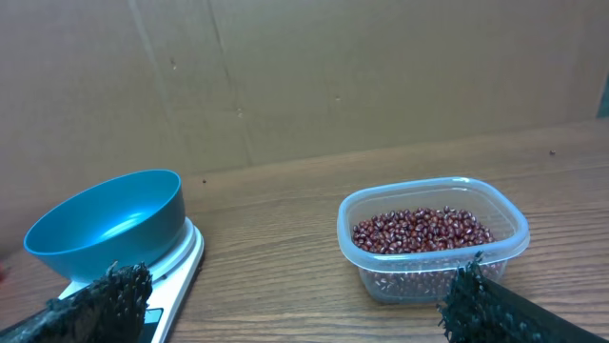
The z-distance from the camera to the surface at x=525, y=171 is 452 millimetres.
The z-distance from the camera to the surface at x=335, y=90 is 571 millimetres.
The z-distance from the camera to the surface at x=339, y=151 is 624 millimetres.
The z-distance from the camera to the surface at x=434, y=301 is 277 millimetres.
